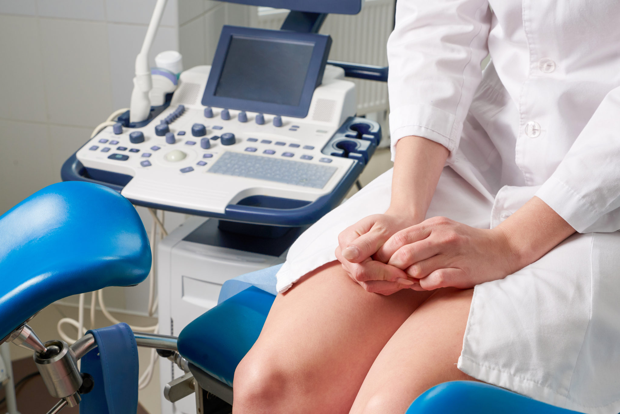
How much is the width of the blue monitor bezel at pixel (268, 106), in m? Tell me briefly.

It measures about 0.24 meters.

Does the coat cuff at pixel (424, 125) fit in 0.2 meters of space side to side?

yes

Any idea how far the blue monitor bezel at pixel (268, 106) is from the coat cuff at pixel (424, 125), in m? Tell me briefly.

About 0.52 meters.

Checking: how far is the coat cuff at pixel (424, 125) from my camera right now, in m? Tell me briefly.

1.35 meters from the camera.

